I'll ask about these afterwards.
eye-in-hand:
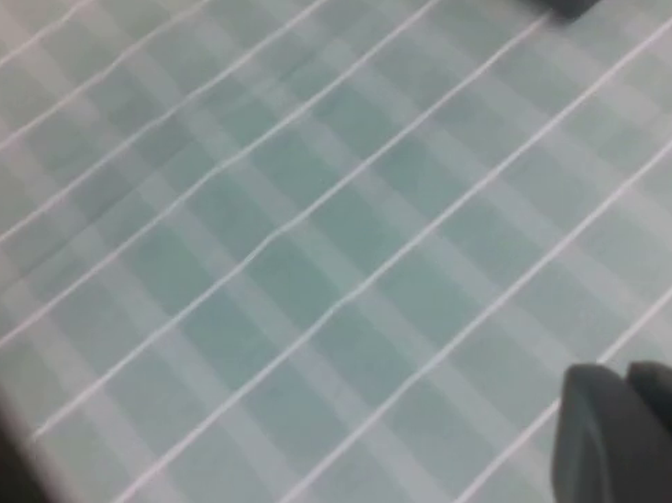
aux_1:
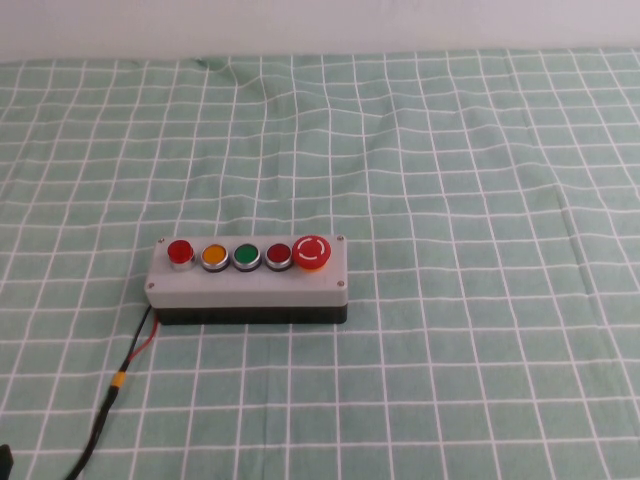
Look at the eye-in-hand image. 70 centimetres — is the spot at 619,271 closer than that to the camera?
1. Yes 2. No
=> 1
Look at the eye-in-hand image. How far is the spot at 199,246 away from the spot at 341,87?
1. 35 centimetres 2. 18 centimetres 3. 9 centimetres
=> 3
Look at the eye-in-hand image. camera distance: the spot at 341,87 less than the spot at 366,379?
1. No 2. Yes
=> 1
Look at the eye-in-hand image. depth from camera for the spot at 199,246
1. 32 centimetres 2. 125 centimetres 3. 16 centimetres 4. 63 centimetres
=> 1
